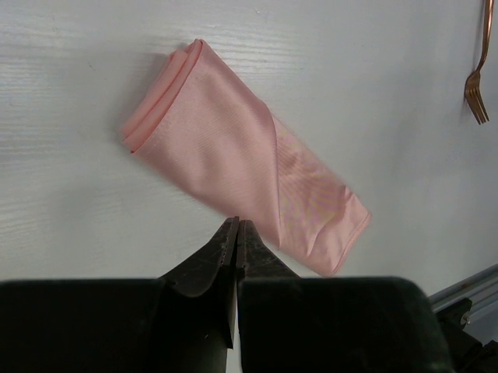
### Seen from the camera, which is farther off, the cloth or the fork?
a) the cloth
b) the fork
b) the fork

